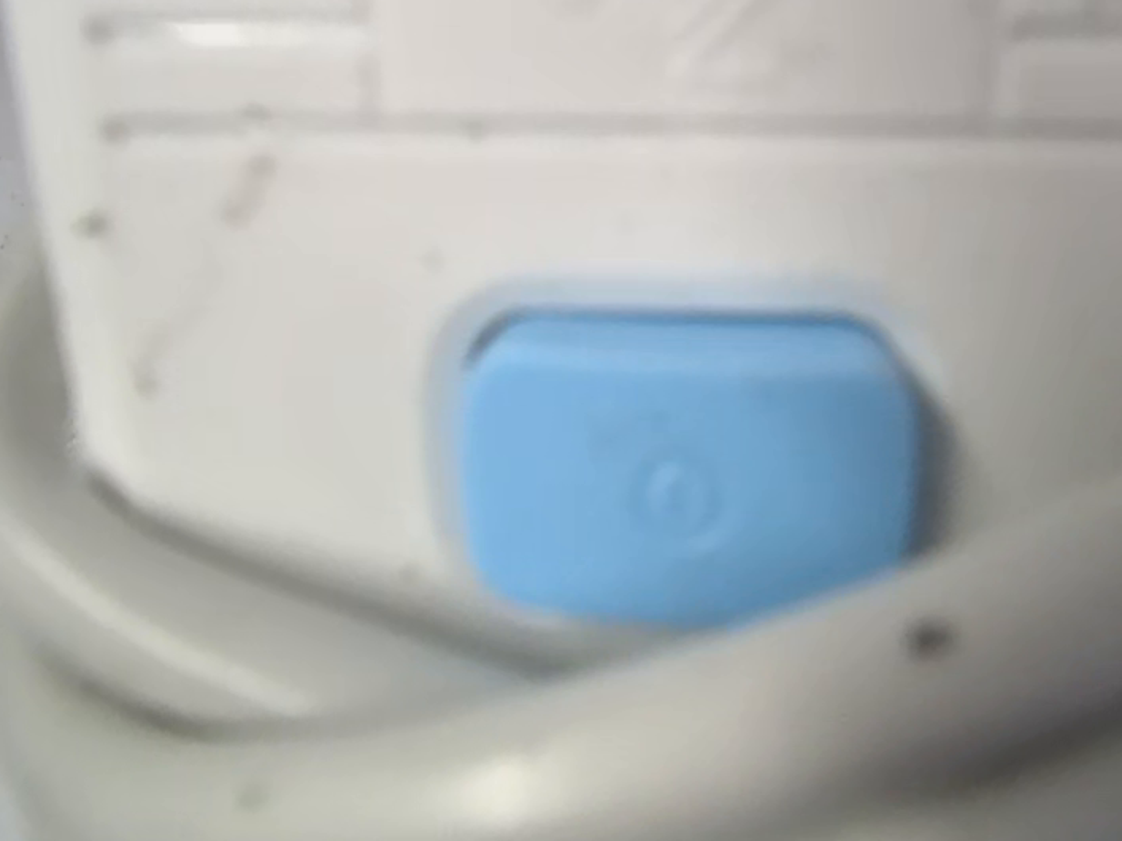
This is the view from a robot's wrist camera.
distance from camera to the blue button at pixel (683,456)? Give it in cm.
5.0 centimeters
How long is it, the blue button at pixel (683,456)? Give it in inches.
0.9 inches
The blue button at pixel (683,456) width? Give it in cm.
1.4 centimeters
